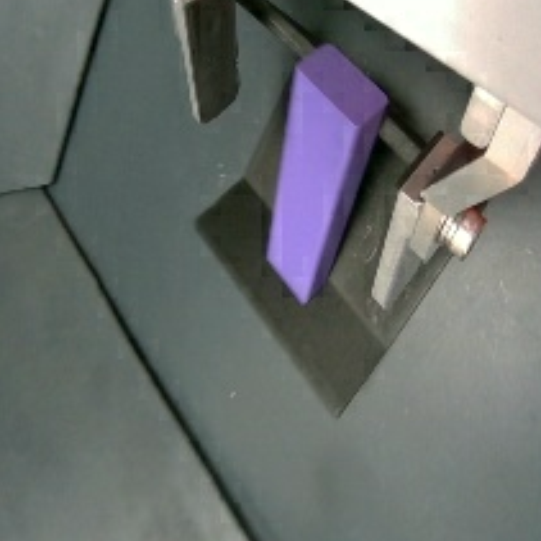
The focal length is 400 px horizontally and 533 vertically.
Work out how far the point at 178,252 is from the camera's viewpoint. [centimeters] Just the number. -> 30.5
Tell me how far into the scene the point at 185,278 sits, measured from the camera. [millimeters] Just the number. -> 303
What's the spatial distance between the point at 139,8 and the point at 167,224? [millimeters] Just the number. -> 125
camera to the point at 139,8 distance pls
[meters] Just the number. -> 0.301
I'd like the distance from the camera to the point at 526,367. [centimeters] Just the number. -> 19.2
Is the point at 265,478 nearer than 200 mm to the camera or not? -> No
